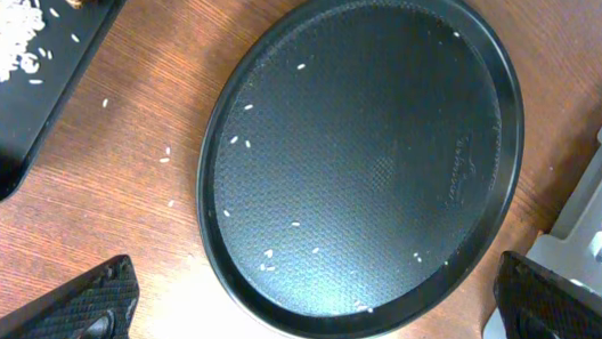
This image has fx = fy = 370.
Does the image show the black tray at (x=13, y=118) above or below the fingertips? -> above
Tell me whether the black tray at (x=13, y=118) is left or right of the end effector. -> left
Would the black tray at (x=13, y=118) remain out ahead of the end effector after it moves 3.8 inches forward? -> yes
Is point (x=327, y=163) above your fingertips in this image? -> yes
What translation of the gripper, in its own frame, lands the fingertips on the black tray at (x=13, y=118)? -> 8.1 inches to the left, 0.8 inches down, 6.1 inches forward
